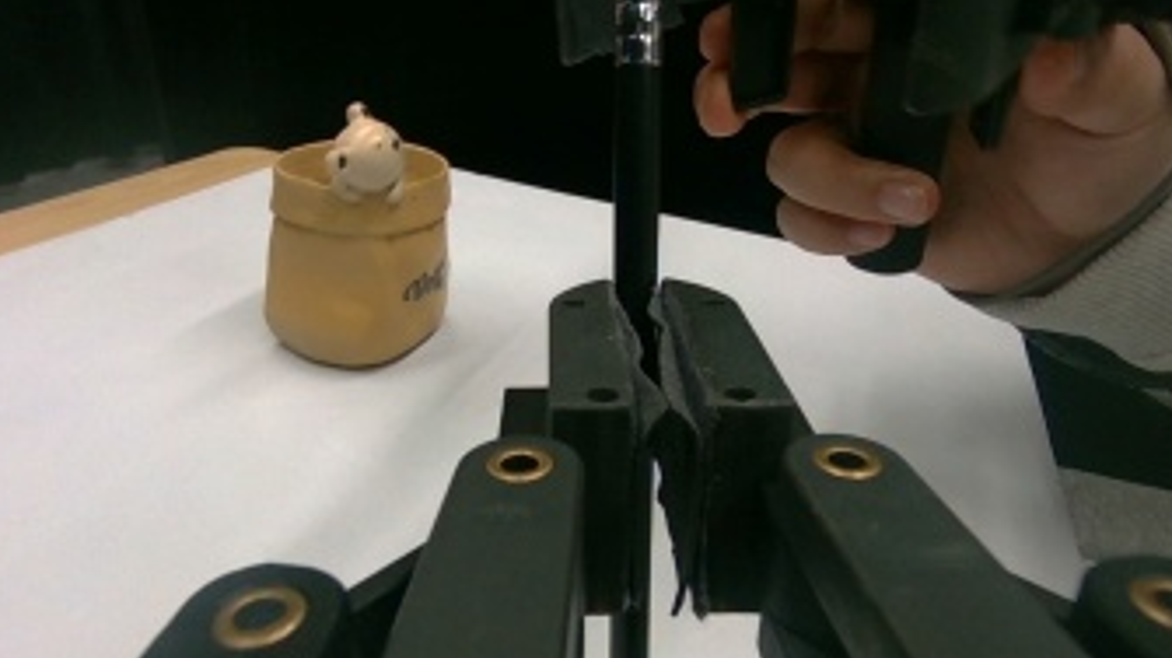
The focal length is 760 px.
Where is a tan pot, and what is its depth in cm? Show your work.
Position in the image: (358, 264)
Edge pixels: (271, 252), (446, 257)
Size in pixels = √((446 - 271)² + (257 - 252)²) = 175 px
Physical size ≈ 7.1 cm
Depth = focal length · physical size / size in pixels = 760 · 7.1 / 175 = 30.8 cm
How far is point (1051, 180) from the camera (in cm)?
21.5
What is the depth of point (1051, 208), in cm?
22.2
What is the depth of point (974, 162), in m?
0.228
